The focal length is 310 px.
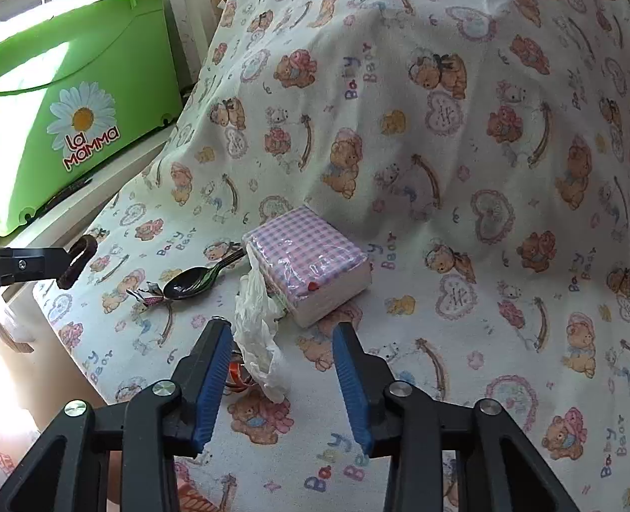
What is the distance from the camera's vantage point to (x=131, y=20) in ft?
0.973

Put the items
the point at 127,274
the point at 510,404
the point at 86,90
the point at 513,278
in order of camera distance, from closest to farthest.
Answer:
the point at 510,404 < the point at 513,278 < the point at 127,274 < the point at 86,90

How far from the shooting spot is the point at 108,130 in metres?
0.356

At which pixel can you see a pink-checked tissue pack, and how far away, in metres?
(307,259), 0.176 metres

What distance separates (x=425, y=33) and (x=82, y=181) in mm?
443

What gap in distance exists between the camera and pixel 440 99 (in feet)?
0.537

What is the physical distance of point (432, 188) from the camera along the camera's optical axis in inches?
7.70

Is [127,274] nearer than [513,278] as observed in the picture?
No

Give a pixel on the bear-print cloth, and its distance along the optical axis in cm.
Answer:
(458,163), 17.9 cm

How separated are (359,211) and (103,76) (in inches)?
16.08

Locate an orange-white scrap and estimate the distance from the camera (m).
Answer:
(236, 371), 0.143 m

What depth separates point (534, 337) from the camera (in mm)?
148

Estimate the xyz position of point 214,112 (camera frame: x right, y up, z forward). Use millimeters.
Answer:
(-84, 124, 233)

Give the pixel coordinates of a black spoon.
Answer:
(193, 284)

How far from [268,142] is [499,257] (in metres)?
0.192

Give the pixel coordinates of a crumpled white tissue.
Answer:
[257,343]

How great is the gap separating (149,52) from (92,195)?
0.250 meters

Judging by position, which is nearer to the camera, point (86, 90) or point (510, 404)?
point (510, 404)

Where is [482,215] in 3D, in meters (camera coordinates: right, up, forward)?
(0.114, 0.027, 0.185)

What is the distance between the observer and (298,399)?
0.144m

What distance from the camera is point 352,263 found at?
0.171m

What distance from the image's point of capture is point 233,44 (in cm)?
29.9
